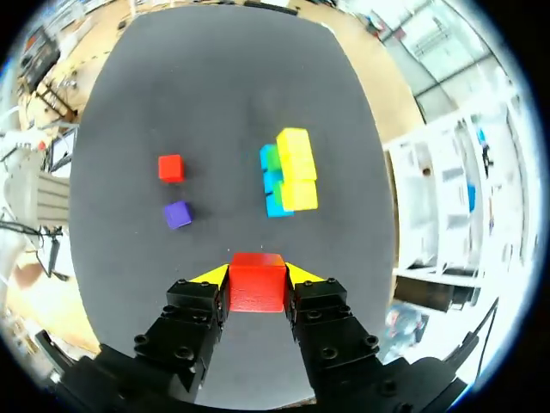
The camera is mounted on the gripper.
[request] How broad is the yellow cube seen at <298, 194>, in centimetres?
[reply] 4.0 centimetres
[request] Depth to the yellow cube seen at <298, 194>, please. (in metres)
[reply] 0.194 metres
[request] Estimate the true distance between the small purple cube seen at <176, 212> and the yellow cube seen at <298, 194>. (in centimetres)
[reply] 14.9 centimetres
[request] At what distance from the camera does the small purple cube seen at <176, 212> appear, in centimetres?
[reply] 20.9 centimetres
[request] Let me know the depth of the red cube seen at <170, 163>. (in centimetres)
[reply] 21.3 centimetres
